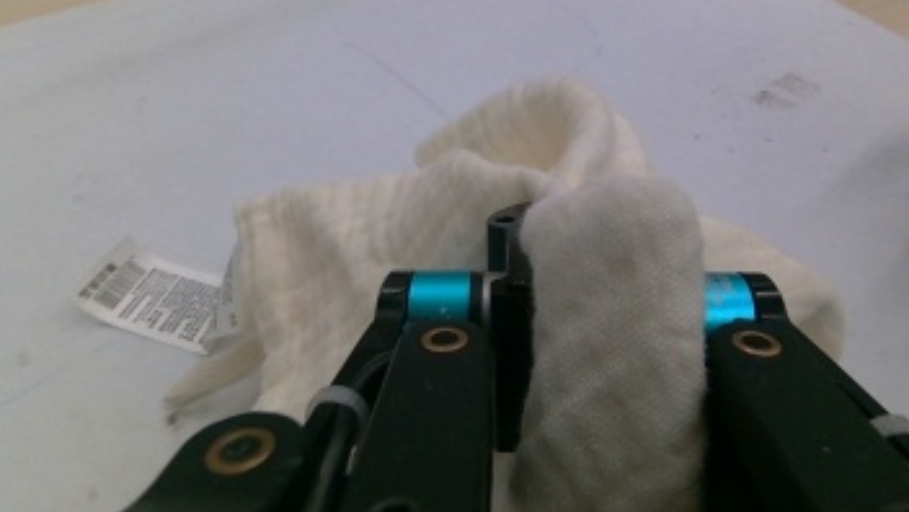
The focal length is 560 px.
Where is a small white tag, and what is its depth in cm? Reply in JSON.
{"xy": [143, 296], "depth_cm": 20.3}
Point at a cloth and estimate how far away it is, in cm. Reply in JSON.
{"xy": [543, 148], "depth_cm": 14.8}
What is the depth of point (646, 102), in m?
0.328
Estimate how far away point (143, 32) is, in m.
0.300
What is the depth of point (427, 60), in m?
0.324
